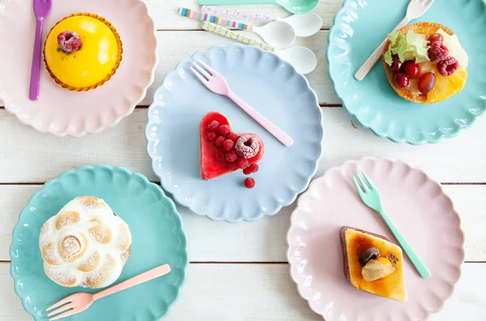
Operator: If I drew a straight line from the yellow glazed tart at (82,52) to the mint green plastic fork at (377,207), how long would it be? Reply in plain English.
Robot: 0.372 m
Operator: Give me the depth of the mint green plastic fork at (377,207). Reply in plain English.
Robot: Maybe 0.637 m.
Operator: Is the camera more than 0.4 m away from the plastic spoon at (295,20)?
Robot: yes
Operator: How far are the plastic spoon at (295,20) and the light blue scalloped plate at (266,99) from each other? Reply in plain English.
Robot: It comes to 0.104 m.
